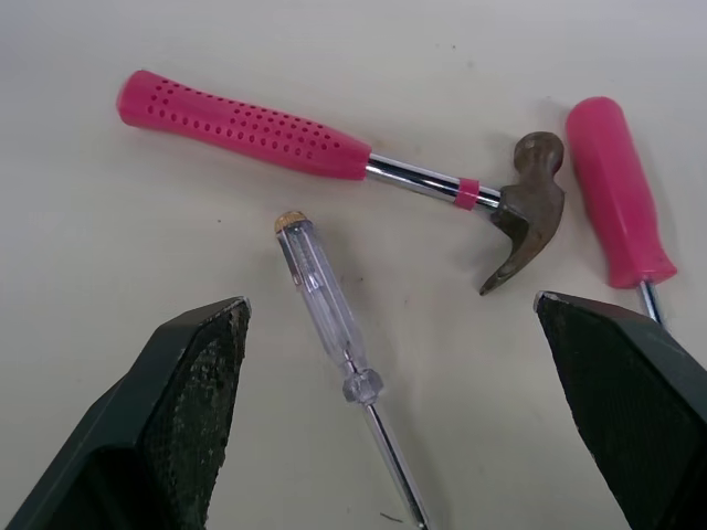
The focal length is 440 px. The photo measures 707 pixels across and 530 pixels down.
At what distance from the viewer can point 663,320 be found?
0.152m

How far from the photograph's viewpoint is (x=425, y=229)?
158mm

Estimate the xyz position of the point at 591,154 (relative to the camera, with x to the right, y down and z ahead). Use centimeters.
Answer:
(9.4, -4.5, 17.5)

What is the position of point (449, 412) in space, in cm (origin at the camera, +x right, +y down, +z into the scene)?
(2.7, 4.4, 13.2)

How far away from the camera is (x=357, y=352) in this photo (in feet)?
0.434

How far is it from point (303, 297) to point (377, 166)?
2.34 inches

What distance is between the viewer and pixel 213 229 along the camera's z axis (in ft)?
0.482

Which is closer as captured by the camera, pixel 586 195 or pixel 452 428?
pixel 452 428

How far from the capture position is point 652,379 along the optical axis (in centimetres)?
6.3

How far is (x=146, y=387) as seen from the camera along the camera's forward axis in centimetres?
6.1

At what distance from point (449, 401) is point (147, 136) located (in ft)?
0.468

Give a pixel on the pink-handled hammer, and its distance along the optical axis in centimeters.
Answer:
[337, 159], 15.7 centimeters

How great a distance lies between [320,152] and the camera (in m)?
0.157

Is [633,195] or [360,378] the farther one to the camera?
[633,195]

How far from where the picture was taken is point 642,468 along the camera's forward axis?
0.065 meters

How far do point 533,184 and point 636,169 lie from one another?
0.145 ft

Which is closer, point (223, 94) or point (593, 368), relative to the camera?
point (593, 368)

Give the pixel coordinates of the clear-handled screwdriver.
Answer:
(330, 314)

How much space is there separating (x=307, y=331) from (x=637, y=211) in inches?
5.05
